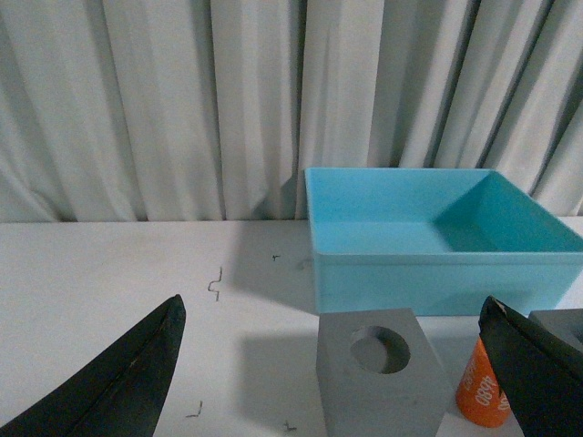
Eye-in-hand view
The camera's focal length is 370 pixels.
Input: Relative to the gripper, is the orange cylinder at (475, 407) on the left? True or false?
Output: False
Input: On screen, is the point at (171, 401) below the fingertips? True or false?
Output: True.
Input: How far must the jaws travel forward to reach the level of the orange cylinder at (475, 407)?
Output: That'd be 120 mm.
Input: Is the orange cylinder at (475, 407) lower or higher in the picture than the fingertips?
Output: The orange cylinder at (475, 407) is lower in the picture.
